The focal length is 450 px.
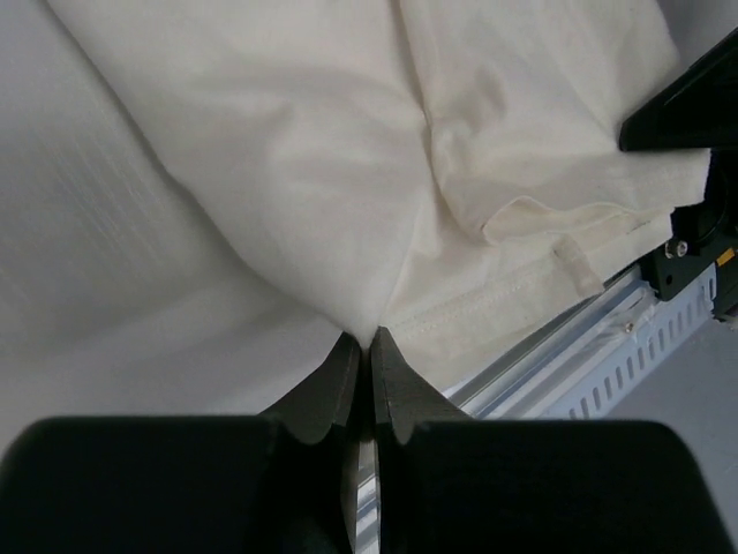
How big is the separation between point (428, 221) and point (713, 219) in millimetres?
223

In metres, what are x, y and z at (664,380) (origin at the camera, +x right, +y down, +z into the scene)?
(0.203, 0.066, 0.310)

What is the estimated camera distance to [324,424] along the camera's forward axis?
0.239ft

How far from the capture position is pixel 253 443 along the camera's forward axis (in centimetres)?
3.3

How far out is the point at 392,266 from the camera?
155mm

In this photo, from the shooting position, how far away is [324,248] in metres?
0.143

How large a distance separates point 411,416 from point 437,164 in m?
0.111

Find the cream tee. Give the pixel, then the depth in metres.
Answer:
(347, 173), 0.148 metres

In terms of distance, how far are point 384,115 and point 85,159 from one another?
0.096m

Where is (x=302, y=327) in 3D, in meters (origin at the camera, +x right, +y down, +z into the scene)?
(-0.027, 0.017, 0.178)

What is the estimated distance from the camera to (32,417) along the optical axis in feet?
0.464

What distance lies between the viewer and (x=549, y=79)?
18.1 centimetres

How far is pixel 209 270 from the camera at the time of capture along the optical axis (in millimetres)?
157

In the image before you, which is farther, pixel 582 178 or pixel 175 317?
pixel 582 178

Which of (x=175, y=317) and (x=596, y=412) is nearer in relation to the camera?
(x=175, y=317)

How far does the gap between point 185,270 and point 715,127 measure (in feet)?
0.684

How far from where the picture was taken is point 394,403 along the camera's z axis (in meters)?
0.084

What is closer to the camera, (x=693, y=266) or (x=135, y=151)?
(x=135, y=151)
